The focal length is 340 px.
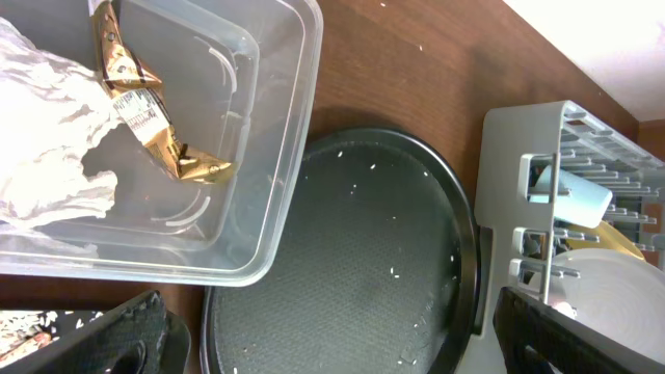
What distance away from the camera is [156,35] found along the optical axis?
25.5 cm

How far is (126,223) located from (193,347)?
116 mm

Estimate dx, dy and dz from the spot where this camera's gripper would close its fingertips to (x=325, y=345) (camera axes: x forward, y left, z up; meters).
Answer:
(0.252, 0.007, -0.129)

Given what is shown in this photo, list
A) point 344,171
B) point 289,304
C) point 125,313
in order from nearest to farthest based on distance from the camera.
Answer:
point 125,313 < point 289,304 < point 344,171

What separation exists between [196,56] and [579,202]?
50.0cm

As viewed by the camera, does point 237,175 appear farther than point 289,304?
No

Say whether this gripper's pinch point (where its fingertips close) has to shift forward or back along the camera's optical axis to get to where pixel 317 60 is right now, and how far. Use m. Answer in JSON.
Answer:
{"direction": "forward", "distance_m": 0.123}

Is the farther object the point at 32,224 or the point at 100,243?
the point at 100,243

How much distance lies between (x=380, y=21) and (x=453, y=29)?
0.132m

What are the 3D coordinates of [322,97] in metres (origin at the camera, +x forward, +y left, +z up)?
(0.344, 0.011, 0.093)

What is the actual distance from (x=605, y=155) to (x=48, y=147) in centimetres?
75.6

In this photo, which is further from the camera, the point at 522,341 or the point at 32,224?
the point at 32,224

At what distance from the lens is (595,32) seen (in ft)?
1.852

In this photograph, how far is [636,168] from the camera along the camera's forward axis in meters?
0.644

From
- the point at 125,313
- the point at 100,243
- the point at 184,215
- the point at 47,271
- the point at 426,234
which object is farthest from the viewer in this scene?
the point at 426,234

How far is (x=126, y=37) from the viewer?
0.801ft

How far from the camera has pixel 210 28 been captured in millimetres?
273

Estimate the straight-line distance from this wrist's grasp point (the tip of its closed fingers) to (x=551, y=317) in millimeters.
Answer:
54

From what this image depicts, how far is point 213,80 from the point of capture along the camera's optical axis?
27.9 cm

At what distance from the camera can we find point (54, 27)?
22.1 centimetres

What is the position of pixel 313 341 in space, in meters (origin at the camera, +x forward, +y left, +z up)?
(0.339, 0.020, -0.155)

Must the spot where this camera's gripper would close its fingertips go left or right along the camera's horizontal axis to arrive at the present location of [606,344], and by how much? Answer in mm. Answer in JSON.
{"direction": "right", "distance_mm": 53}

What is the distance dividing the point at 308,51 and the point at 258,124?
3.12 inches

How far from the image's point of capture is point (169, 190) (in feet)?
0.858

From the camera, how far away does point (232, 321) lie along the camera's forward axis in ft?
0.961

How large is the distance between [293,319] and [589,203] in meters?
0.421

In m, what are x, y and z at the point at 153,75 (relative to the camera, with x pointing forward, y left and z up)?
(0.227, 0.122, 0.076)
